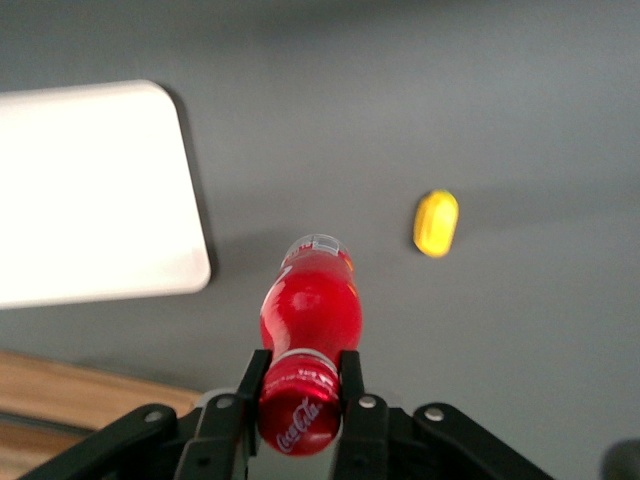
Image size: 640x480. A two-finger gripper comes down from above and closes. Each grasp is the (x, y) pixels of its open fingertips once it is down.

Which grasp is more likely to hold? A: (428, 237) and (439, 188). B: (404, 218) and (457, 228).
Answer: B

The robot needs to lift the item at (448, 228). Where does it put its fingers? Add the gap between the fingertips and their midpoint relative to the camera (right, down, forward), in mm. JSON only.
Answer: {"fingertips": [[410, 196], [451, 246]], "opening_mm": 89, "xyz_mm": [135, -23, 489]}

